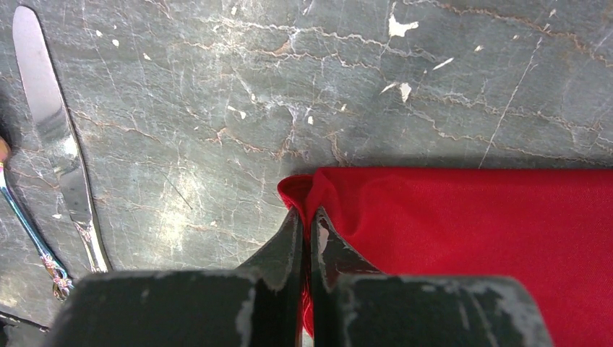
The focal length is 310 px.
Camera-to-surface at column 199, row 90 range (centimetres)? Just the number. -> 14.0
Next: depth of the surface at column 178, row 181 minus depth of the surface at column 409, row 133. Measure in centimetres. Just the number. -> 3.1
Distance between the surface at column 199, row 90 and the surface at column 178, row 181 please
Measure in centimetres. Just the number. -> 5.6
Say which is more distant from the camera: the surface at column 35, row 306 or the surface at column 185, row 109. -> surface at column 35, row 306
Hey, which is nearer the camera, the surface at column 324, row 247 or the surface at column 129, row 24? -> surface at column 324, row 247
